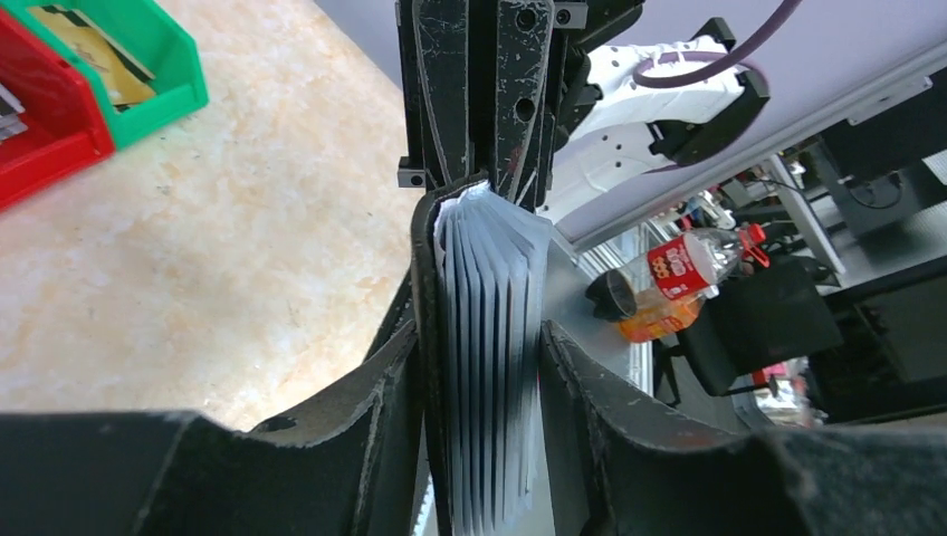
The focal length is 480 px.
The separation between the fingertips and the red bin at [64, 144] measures 17 inches.
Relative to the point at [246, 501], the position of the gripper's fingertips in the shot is higher.
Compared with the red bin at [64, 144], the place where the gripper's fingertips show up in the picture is lower.
